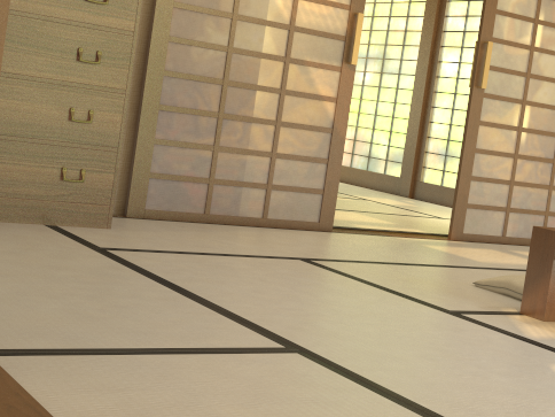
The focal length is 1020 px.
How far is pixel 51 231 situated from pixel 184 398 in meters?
2.32

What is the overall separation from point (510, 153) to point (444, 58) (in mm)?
3366

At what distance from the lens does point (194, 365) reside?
2.53 meters

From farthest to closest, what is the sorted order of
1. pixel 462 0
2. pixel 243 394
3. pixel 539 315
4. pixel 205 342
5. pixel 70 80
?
pixel 462 0 → pixel 70 80 → pixel 539 315 → pixel 205 342 → pixel 243 394

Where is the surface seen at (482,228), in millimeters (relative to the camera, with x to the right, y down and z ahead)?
(1343, 127, 6666)

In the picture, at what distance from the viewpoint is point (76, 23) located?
178 inches

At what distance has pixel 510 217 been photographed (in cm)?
679

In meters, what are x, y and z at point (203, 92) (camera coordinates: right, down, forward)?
(-0.40, -0.62, 5.44)

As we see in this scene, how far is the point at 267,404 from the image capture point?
2.29 meters

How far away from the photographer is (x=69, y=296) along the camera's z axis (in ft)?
10.3

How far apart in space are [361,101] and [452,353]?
803 centimetres

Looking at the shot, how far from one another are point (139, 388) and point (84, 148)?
251 centimetres

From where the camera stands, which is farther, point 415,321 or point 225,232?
point 225,232

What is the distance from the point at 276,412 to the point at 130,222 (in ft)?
9.79

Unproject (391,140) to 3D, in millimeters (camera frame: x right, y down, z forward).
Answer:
(1182, -702, 10488)

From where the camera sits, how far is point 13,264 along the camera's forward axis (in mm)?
3526

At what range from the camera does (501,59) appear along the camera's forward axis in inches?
257

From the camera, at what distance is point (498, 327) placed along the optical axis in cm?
364

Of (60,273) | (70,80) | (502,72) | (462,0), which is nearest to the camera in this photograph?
(60,273)

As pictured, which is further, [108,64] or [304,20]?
[304,20]

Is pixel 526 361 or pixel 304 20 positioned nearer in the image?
pixel 526 361

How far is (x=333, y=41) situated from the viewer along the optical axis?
19.1 feet

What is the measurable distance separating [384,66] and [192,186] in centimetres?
558
